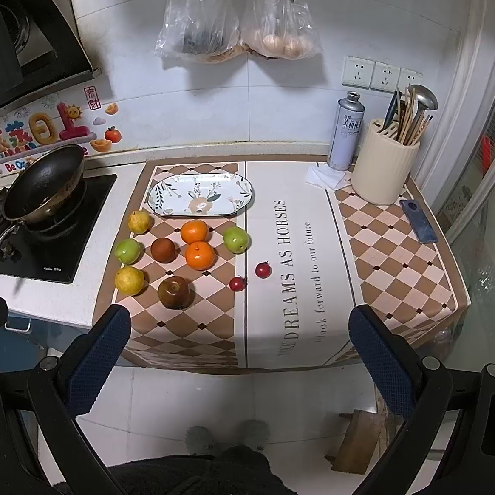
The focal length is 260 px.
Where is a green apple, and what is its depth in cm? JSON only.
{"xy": [235, 239], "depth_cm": 56.8}
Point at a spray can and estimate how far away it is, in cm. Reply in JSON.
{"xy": [351, 110], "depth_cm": 60.9}
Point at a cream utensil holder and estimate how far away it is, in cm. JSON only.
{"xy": [381, 169], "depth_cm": 59.0}
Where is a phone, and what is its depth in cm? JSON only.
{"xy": [422, 227], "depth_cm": 60.6}
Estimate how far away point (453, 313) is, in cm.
46.3
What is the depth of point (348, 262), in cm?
56.3
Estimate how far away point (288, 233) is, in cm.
62.3
